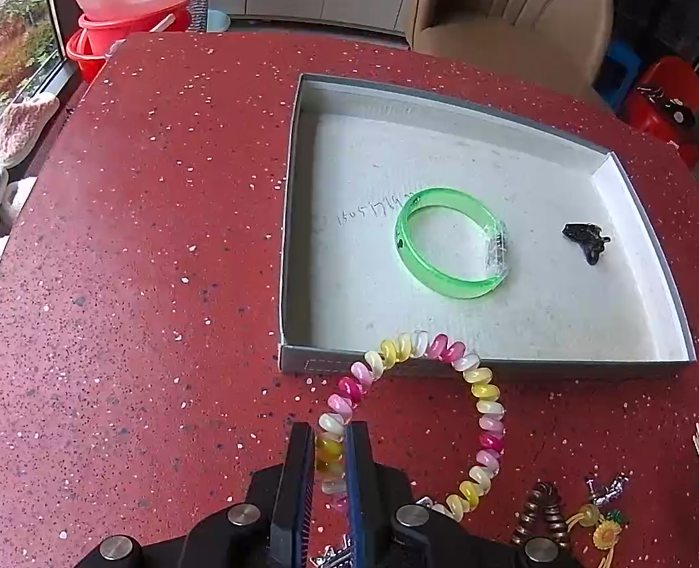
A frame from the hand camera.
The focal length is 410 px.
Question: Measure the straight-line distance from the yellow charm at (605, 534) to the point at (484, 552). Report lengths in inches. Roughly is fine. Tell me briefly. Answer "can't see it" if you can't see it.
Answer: Approximately 8 in.

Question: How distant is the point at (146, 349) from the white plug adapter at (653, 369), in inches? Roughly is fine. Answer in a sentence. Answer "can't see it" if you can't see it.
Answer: can't see it

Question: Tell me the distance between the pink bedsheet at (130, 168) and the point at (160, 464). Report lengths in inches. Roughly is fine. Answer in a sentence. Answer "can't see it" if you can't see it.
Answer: can't see it

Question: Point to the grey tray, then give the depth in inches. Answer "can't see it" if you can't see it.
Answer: (527, 316), 9 in

